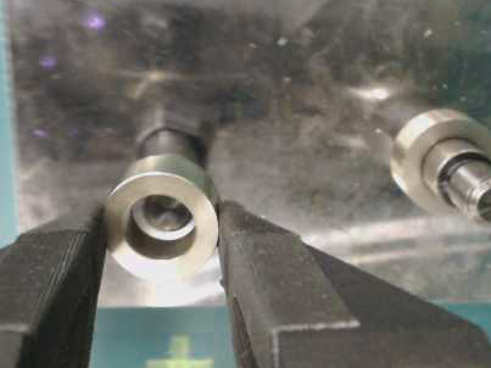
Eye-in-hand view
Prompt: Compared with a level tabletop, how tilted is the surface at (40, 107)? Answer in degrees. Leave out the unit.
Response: 0

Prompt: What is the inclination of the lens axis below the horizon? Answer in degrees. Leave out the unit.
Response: 71

